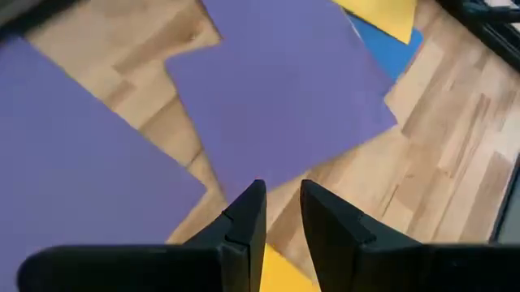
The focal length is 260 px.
Prompt: fingertips—the purple sheet at (284,88) distance, in inches?
Response: 12.9 inches.

